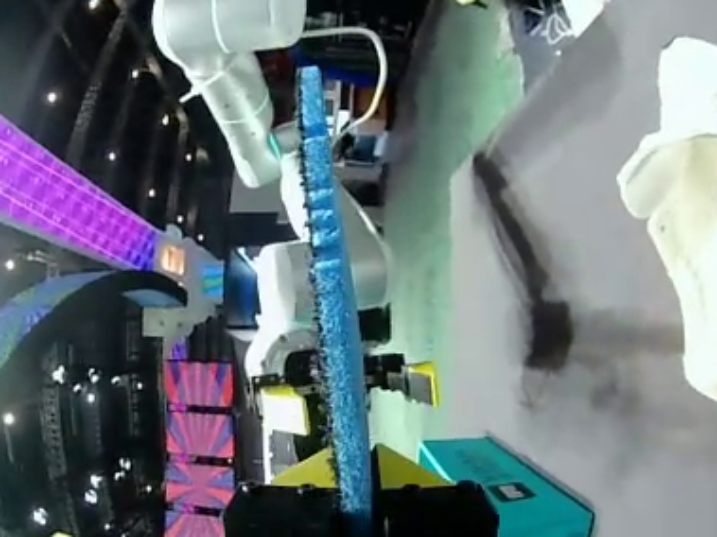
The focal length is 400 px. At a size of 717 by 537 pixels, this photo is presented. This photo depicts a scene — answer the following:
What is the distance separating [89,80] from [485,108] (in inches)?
206.23

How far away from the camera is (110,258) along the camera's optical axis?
16.192ft

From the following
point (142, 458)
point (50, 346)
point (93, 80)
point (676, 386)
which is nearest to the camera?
point (676, 386)

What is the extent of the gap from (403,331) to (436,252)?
4.648 feet

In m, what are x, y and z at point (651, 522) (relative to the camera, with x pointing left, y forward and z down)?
(-0.293, 0.258, 0.249)

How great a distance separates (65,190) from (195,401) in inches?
163.69

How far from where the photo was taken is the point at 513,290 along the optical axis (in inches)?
25.64

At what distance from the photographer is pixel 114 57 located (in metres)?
4.566

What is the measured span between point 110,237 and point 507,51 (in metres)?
5.243

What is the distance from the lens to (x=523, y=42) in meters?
1.888

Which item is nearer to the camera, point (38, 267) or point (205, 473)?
point (38, 267)

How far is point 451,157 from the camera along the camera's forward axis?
10.440 feet

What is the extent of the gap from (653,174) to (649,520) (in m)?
0.340

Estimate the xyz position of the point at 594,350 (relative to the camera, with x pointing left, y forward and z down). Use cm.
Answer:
(-28.3, 41.3, 9.5)

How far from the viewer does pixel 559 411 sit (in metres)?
0.476

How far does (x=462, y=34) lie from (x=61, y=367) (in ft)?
19.673

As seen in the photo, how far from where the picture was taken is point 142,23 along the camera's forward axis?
4.785m

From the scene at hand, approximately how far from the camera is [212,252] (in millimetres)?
6696

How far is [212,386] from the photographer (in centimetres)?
639.9

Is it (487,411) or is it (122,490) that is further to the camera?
(122,490)

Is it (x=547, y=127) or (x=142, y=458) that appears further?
(x=142, y=458)

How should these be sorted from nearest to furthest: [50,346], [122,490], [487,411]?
[487,411]
[50,346]
[122,490]

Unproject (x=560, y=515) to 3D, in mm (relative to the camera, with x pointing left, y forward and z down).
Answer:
(-241, 368, 293)
